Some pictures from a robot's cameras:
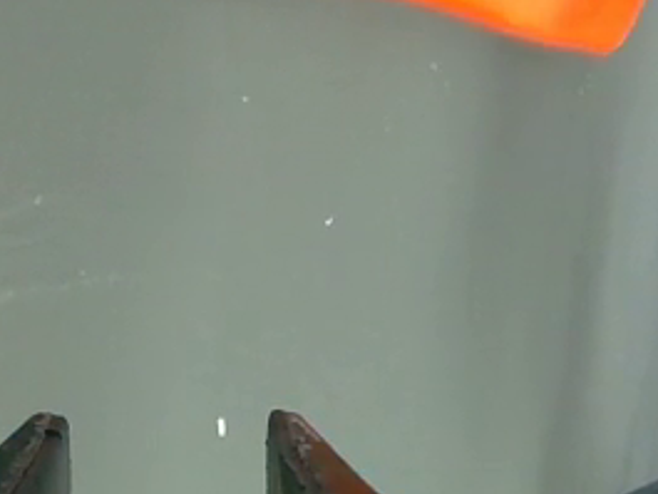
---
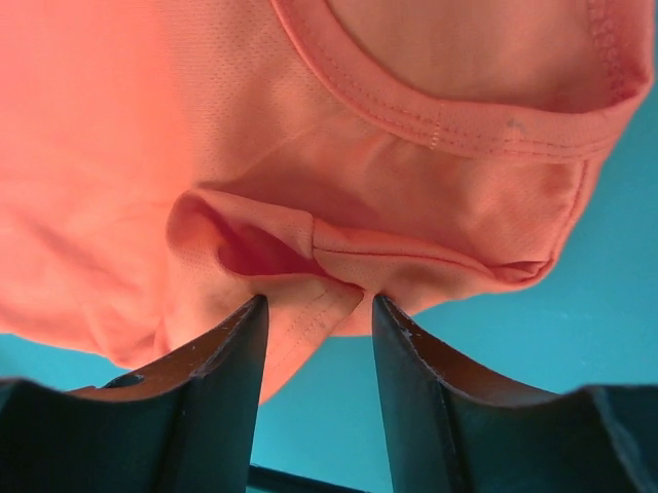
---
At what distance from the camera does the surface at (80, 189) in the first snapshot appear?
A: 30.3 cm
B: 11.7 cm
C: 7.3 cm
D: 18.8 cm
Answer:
A
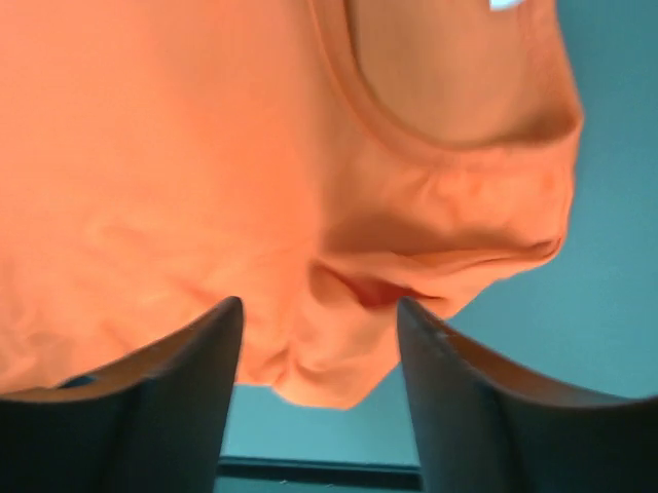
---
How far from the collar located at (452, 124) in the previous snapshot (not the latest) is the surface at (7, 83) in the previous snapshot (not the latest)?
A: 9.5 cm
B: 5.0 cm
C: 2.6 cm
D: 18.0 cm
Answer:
D
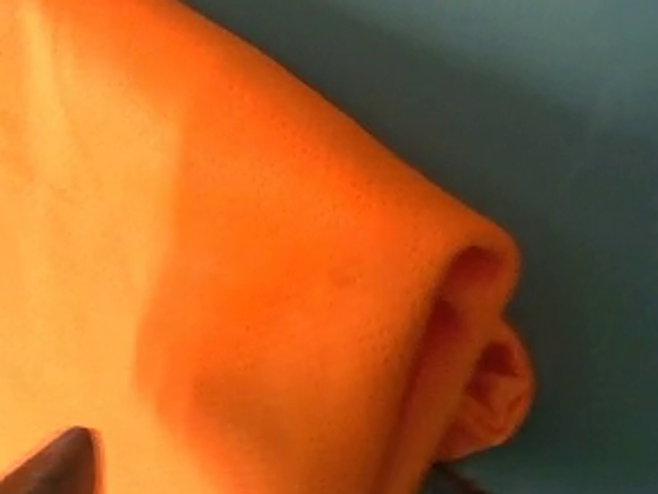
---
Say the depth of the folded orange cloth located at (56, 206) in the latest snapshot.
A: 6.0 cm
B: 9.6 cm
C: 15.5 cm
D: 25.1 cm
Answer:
C
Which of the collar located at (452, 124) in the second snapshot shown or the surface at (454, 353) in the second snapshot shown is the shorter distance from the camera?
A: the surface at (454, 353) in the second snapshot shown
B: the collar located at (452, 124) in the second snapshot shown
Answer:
A
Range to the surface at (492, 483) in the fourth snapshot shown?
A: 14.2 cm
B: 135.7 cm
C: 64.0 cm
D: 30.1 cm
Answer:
A
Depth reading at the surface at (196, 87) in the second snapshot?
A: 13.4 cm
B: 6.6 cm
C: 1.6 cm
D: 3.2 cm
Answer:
A
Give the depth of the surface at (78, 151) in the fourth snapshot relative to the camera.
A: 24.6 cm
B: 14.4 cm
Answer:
B
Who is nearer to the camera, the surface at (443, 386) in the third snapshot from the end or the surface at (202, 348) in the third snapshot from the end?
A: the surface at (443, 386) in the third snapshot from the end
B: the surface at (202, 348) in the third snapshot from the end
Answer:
A
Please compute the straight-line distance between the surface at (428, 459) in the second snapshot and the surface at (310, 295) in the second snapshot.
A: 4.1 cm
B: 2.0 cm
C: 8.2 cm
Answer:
C
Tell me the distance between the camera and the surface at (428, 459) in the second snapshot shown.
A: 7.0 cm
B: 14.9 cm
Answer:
A
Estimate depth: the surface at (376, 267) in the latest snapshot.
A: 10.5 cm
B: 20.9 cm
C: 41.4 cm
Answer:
A
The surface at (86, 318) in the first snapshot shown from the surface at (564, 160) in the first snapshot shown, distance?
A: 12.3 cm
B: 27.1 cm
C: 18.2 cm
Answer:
B
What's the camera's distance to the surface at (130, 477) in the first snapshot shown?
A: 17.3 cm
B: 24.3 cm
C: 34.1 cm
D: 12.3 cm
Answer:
C
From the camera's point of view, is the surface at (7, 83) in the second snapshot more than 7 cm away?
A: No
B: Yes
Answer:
B
